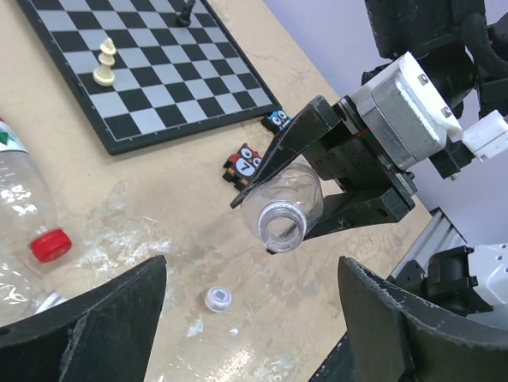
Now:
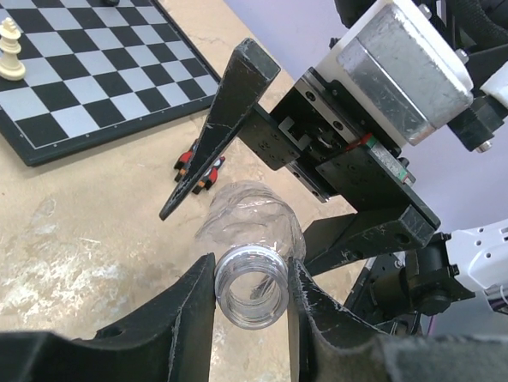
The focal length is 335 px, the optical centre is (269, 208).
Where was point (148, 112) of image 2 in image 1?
[206, 117]
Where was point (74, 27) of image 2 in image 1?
[153, 44]
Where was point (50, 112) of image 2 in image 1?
[130, 113]
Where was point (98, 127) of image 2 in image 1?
[164, 127]
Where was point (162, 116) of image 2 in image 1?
[217, 121]
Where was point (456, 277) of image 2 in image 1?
[474, 288]
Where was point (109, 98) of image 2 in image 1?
[175, 103]
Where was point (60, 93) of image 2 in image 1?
[138, 98]
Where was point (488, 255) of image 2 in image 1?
[507, 270]
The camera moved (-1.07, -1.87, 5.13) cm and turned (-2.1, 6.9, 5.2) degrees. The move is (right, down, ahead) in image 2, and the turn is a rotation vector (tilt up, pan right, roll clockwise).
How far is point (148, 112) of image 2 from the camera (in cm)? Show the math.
Same point in image 1: (206, 117)
Lens distortion: small
Corrected for the turn = (206, 117) rotated by (2.1, -6.9, -5.2) degrees = (153, 109)
Parallax in x = 153 - 148 = 5 px, too small to triangulate
Estimated depth ≈ 42.7 cm
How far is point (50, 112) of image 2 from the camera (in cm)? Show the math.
Same point in image 1: (130, 113)
Lens distortion: small
Corrected for the turn = (130, 113) rotated by (2.1, -6.9, -5.2) degrees = (69, 109)
Parallax in x = 69 - 50 = 19 px
Pixels from centre = 69 - 269 = -200 px
Depth = (focal length × move right - pixels from centre × move ahead) / parallax = (335 × (-1.07) - (-200) × 5.13) / 19 = (-358.45 - (-1026)) / 19 = 667.55 / 19 = 35.1 cm
